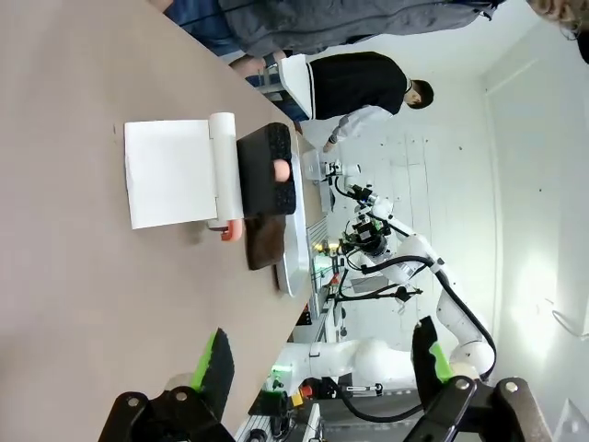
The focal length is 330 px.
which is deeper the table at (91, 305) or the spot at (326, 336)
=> the spot at (326, 336)
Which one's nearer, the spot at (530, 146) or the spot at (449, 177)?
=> the spot at (530, 146)
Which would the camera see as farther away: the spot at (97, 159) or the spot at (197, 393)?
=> the spot at (97, 159)
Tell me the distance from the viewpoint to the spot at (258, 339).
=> 58.6cm
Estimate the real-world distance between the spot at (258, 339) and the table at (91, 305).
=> 39.9cm
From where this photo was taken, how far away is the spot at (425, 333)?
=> 11.6cm
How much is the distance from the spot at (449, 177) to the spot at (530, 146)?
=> 110.3cm
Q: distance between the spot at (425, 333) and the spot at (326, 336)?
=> 227.3cm
